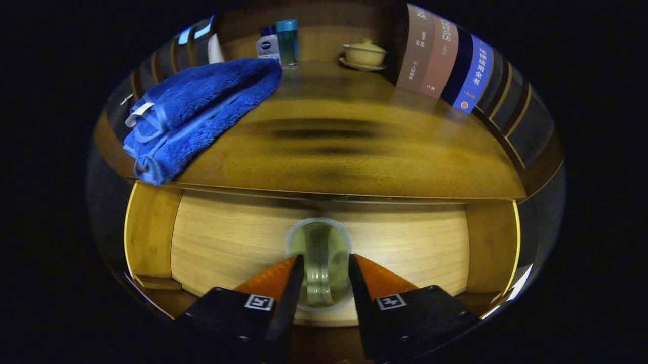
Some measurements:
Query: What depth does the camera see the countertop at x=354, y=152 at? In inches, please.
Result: 4.4 inches
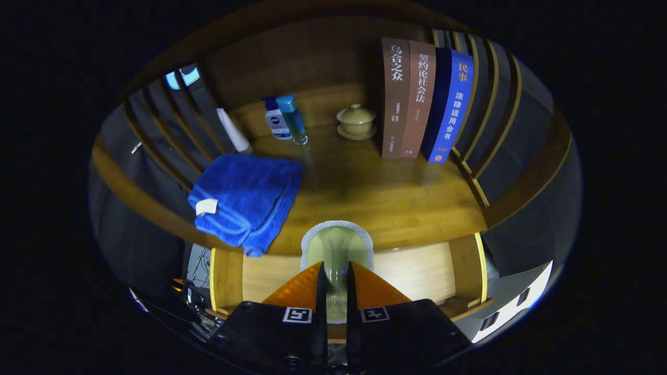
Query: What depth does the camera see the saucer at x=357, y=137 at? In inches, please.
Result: 13.6 inches
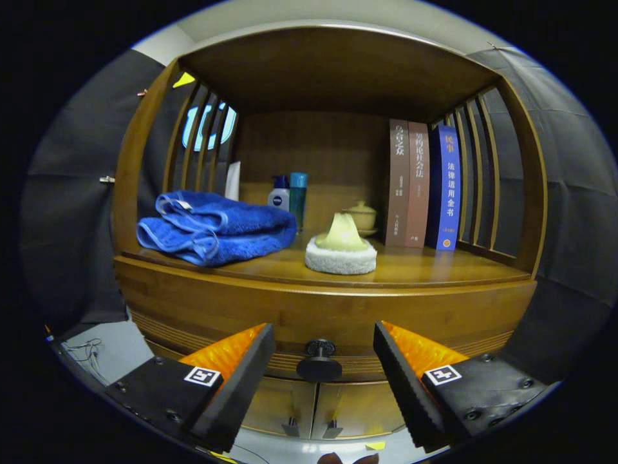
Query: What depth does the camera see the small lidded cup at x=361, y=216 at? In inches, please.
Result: 16.1 inches
